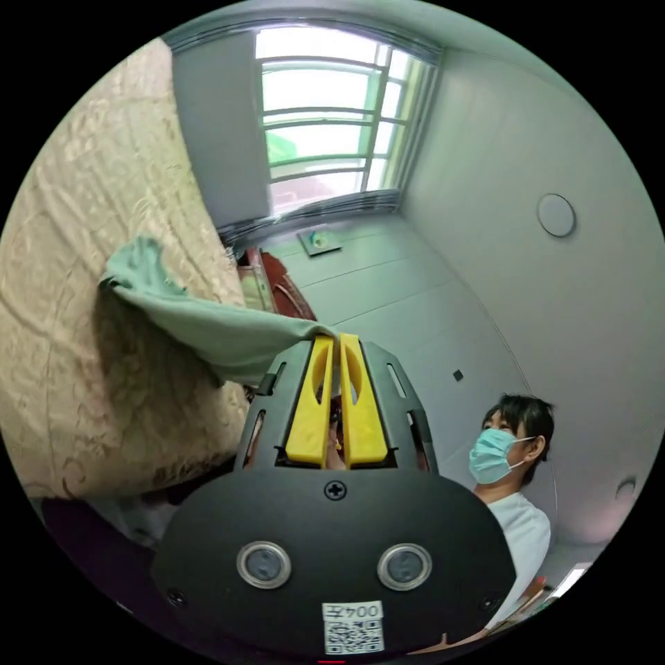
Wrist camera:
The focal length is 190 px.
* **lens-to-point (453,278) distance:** 2.43 metres.
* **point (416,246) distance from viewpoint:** 2.64 metres.
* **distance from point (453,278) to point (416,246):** 0.74 metres.
